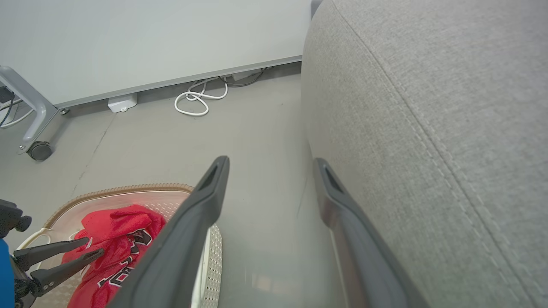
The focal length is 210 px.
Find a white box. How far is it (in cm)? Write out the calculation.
Location: (122, 103)
Edges: (108, 106), (136, 101)
Apparent span = √((136 − 108)² + (106 − 101)²) = 28 px
Actual span ≈ 10.0 cm
Distance from the camera = focal length × actual span ÷ apparent span = 210 × 10.0 ÷ 28 = 75.0 cm
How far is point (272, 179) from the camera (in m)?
0.507
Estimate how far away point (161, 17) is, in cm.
54.0
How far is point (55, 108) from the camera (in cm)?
70.5
